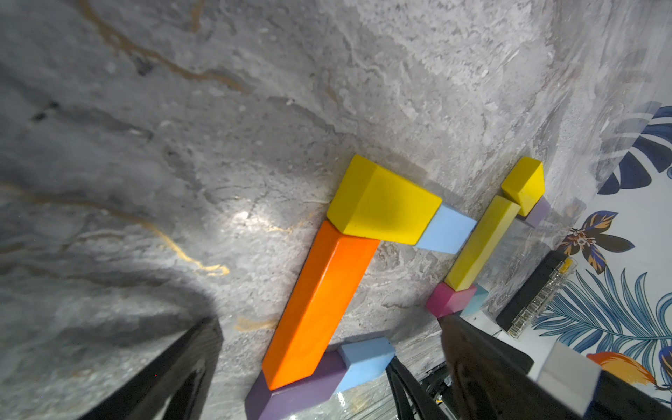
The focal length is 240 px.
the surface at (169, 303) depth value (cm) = 9
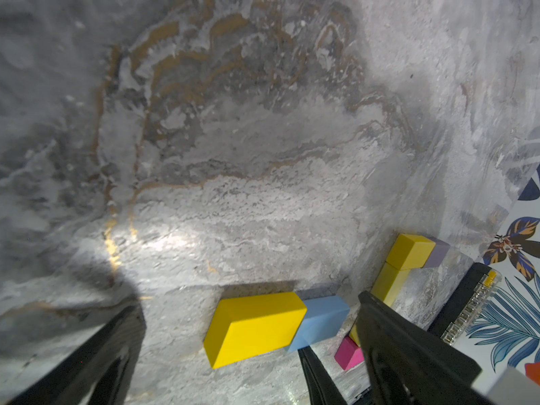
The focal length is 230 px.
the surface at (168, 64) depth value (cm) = 7
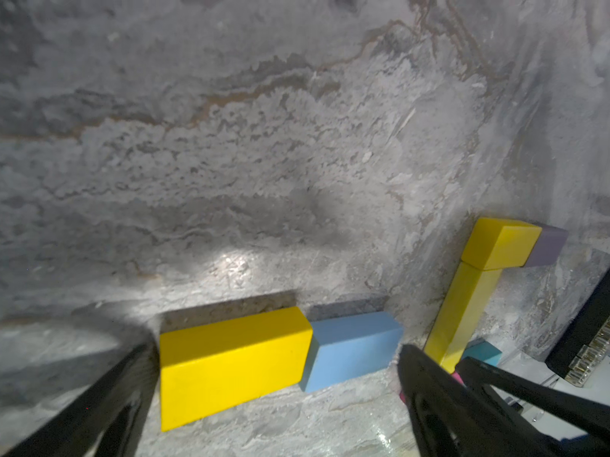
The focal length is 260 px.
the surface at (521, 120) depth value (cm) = 17
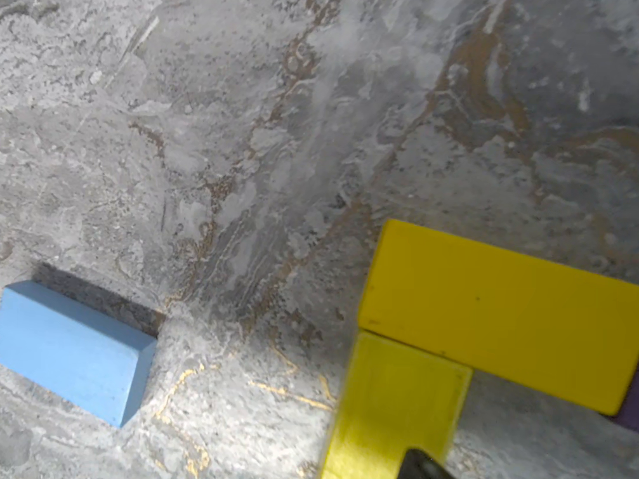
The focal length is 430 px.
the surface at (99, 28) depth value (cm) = 14
